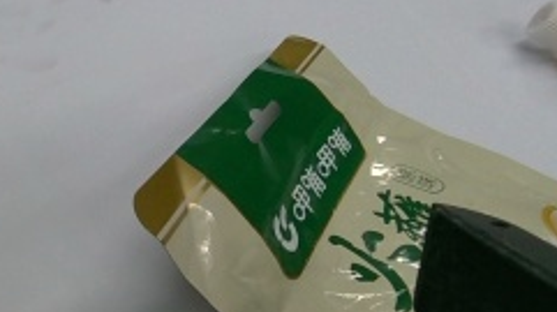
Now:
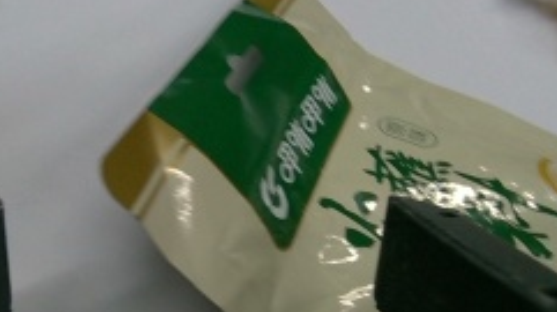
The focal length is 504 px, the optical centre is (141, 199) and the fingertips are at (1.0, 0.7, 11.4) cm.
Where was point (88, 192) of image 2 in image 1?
[124, 222]
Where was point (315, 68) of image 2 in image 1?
[332, 120]
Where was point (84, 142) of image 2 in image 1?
[122, 179]
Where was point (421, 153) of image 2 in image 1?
[428, 198]
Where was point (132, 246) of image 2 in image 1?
[157, 267]
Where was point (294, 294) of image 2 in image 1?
out of view
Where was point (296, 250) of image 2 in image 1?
[304, 280]
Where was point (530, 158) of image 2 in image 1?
[535, 205]
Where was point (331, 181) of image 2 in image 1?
[341, 220]
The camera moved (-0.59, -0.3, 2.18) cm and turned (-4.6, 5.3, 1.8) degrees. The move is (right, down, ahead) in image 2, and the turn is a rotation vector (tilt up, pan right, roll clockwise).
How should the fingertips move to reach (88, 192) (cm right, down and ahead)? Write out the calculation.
Match in image 1: (124, 222)
Lens distortion: small
Without the rotation = (124, 222) rotated by (4.6, -5.3, -1.8) degrees = (77, 183)
Parallax in x = 77 - 88 = -11 px
Pixels from centre = 77 - 141 = -64 px
Depth = (focal length * move right - pixels from centre * move ahead) / parallax = (504 * (-0.59) - (-64) * 2.18) / (-11) = (-297.36 - (-139.52)) / (-11) = -157.84 / (-11) = 14.3 cm
Right of the camera = (x - centre x) * depth / focal length = (88 - 141) * 14.3 / 504 = -1.5 cm
Down from the camera = (y - centre y) * depth / focal length = (192 - 199) * 14.3 / 504 = -0.2 cm
From the fingertips = (right, down, depth) - fingertips = (-1.5, -0.2, 14.3) - (1.0, 0.7, 11.4) = (-2.5, -0.9, 2.9) cm
Between the fingers? no
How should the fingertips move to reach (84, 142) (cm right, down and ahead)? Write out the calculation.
Match in image 1: (122, 179)
Lens distortion: small, but there's too little parallax to triangulate reliably
Depth by eye: about 14.7 cm
Right of the camera = (x - centre x) * depth / focal length = (84 - 141) * 14.7 / 504 = -1.7 cm
Down from the camera = (y - centre y) * depth / focal length = (142 - 199) * 14.7 / 504 = -1.7 cm
From the fingertips = (right, down, depth) - fingertips = (-1.7, -1.7, 14.7) - (1.0, 0.7, 11.4) = (-2.7, -2.4, 3.3) cm
Between the fingers? no
